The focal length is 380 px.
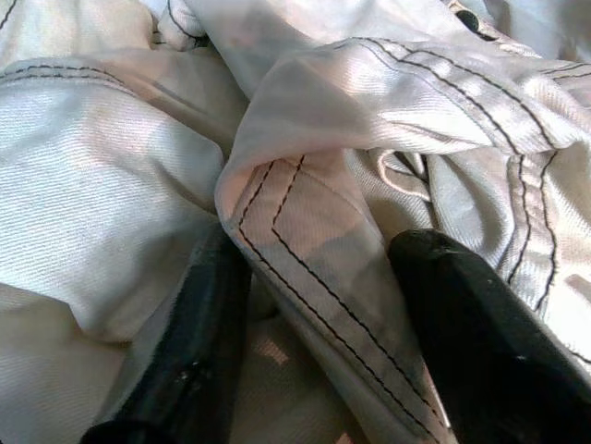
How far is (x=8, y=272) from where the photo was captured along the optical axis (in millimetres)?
77

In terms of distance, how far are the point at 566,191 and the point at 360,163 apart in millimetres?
53

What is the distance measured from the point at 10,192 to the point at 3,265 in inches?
0.61

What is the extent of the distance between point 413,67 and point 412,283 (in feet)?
0.188

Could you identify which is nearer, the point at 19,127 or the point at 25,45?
the point at 19,127

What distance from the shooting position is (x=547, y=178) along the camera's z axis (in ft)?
0.321

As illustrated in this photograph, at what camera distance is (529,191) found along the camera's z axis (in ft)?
0.317

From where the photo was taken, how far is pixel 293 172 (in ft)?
0.287

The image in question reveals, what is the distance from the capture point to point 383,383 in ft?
0.246

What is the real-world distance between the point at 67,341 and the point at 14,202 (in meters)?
0.033

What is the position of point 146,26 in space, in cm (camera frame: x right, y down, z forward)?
(-6.4, -8.1, 15.8)

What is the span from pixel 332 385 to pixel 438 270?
32 millimetres

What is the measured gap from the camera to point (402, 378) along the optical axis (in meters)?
0.076

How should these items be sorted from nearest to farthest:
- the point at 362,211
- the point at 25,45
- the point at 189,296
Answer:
the point at 189,296, the point at 362,211, the point at 25,45

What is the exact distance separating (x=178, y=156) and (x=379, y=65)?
0.192 feet

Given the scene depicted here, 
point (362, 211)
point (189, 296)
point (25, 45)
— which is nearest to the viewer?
point (189, 296)

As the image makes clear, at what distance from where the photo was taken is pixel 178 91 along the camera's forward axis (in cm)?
13.2

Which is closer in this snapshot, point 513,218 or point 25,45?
point 513,218

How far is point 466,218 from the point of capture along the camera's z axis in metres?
0.098

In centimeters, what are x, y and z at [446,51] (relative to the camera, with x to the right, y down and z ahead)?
(4.1, -4.5, 10.1)

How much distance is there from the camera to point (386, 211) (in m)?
0.102

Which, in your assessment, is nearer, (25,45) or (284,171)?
(284,171)

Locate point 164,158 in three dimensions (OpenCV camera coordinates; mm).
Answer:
(-34, -15, 97)
